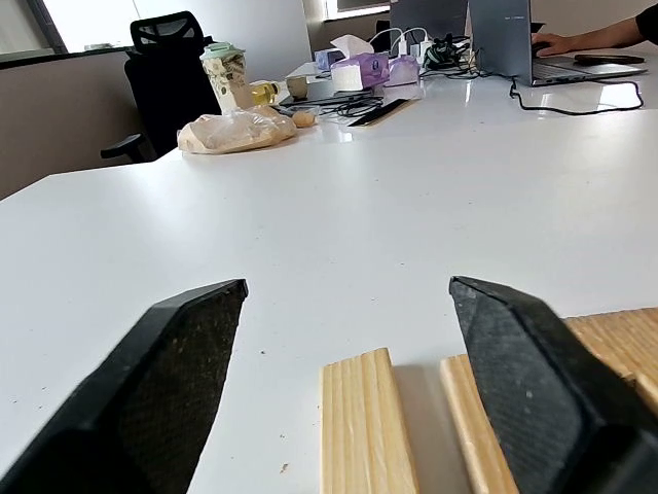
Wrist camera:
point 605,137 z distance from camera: 0.394 m.
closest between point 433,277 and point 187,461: Point 187,461.
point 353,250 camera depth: 0.268 m.
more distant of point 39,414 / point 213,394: Point 39,414.
